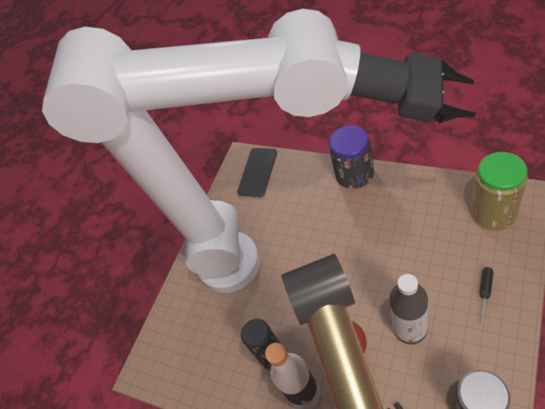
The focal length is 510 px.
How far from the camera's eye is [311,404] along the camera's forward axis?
0.90 metres

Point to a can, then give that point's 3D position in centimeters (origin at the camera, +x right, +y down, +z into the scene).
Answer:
[258, 339], at (-2.4, 23.2, 87.1)

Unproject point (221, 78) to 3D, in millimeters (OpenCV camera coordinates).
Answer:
(-69, -171, 693)

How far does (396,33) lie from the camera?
2333 millimetres

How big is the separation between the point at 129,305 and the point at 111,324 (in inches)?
3.56

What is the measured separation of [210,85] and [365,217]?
54.2cm

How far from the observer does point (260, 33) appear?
2.58m

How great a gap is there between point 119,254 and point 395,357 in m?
1.35

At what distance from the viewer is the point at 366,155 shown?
108.2 cm

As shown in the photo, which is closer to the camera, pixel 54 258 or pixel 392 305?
pixel 392 305

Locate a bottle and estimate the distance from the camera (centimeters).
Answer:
(292, 377), 79.2 centimeters

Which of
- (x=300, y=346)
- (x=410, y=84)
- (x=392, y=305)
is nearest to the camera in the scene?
(x=410, y=84)

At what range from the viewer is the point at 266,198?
120.6 centimetres

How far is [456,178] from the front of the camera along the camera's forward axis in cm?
111.4

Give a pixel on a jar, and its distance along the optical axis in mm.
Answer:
[498, 190], 919 mm

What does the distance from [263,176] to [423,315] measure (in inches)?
21.22

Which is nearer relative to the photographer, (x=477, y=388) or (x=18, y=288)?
(x=477, y=388)

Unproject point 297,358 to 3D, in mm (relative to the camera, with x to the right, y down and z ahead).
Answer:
(40, 246, 815)

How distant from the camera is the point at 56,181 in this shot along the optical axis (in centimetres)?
231.8

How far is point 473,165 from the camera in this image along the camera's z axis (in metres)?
1.84
